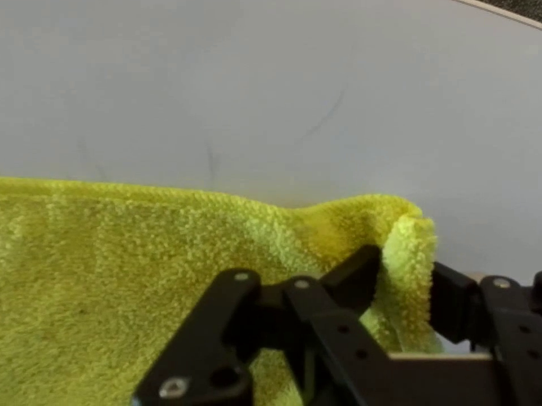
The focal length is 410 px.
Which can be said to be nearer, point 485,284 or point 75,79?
point 485,284

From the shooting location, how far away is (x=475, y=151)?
0.151 meters

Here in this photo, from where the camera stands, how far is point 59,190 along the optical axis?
0.157 meters

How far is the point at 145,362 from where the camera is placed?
169 millimetres

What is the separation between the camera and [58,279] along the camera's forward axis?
0.163 metres

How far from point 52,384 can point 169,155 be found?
10.3cm

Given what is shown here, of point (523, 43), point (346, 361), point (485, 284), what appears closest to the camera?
point (346, 361)

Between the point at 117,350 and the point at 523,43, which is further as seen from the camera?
the point at 117,350

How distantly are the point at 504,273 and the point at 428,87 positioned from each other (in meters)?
0.079

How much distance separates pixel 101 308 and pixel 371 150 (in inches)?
4.71

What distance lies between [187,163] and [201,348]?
0.266 ft

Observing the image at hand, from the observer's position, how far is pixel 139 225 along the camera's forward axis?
155mm

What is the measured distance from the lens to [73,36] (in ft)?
0.512

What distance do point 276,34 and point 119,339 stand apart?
0.429 ft

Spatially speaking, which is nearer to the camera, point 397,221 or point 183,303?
point 397,221

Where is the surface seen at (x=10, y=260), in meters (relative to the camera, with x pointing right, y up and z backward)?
(-0.096, -0.021, -0.162)

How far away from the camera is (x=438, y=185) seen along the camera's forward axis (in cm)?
15.4

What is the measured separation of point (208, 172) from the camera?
0.524 ft

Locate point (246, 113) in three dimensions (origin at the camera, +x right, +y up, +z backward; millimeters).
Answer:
(-9, 33, -155)

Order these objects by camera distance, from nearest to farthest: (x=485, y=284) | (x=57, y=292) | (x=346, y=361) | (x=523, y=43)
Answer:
1. (x=346, y=361)
2. (x=485, y=284)
3. (x=523, y=43)
4. (x=57, y=292)

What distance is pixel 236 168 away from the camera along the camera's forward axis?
159 mm

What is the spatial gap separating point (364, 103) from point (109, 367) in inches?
5.63

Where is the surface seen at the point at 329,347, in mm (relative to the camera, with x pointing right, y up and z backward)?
(13, -32, -89)
